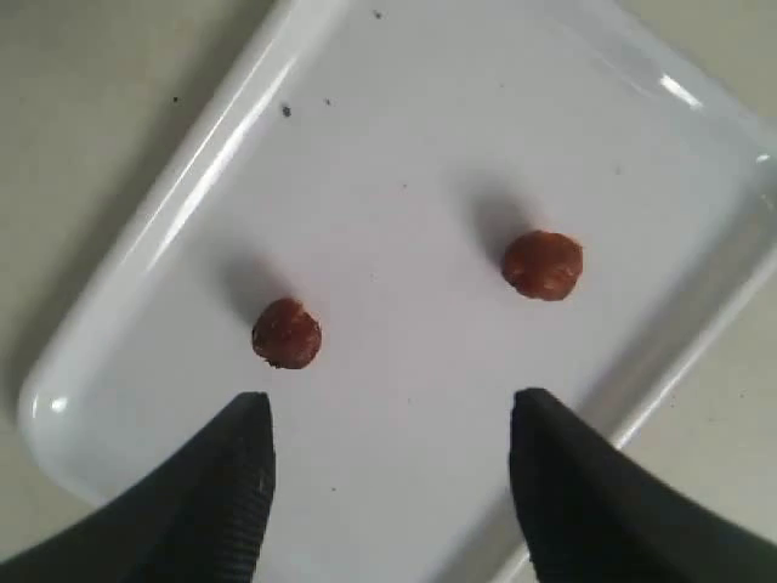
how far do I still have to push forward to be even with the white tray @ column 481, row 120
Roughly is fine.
Around 5 inches forward.
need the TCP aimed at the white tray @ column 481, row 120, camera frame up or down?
Camera frame says up.
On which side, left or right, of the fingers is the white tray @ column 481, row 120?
Confirmed: right.
